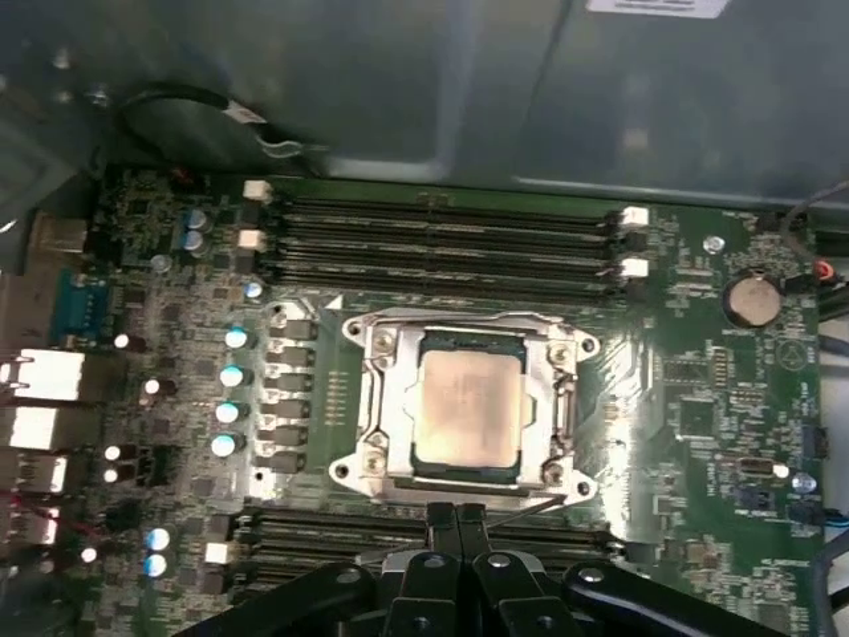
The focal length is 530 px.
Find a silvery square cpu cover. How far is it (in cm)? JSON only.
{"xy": [374, 400], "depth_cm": 20.4}
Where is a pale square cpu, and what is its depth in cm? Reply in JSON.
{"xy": [464, 413], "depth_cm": 20.0}
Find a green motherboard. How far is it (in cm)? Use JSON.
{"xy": [690, 400], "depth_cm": 21.0}
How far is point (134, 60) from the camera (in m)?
0.153
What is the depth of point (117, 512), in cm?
19.0
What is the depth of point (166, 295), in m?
0.213
